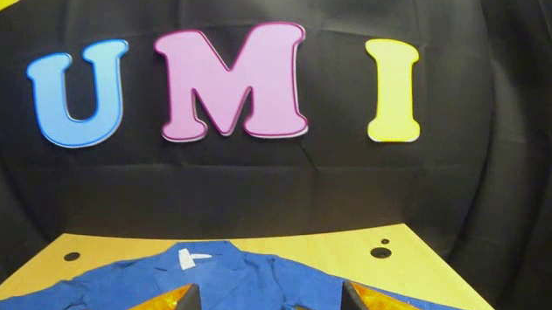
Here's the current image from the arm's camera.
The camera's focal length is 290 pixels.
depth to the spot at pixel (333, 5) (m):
0.613
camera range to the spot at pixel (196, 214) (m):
0.704
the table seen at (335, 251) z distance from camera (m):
0.641
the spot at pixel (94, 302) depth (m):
0.393
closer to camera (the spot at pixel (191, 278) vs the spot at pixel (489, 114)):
spot at pixel (191, 278)
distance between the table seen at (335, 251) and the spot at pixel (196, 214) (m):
0.376
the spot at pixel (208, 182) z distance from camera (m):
0.681
